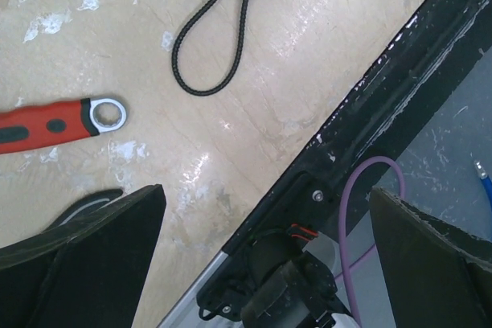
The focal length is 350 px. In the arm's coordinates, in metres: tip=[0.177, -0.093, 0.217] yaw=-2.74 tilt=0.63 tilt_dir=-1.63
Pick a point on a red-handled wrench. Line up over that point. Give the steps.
Red-handled wrench: at (34, 127)
Spot straight below the gripper: (207, 104)
Offset right in the image ≈ -0.143 m
Offset up in the image ≈ -0.008 m
Image right, in the arm's axes = (cos(yaw), sin(yaw)) = (cos(-2.74), sin(-2.74)) = (-0.920, -0.391)
Image up, in the arm's axes = (-sin(yaw), cos(yaw)) = (0.391, -0.920)
Move = offset right × image right + offset up × image up = -0.143 × (-0.920, -0.391) + (-0.008) × (0.391, -0.920) = (0.128, 0.063) m
New position = tip + move = (0.177, -0.093) + (0.128, 0.063) = (0.305, -0.030) m
Length of the move = √(0.128² + 0.063²) = 0.143 m
Lined up to begin with (within 0.02 m)? 0.143 ≥ 0.02, so no
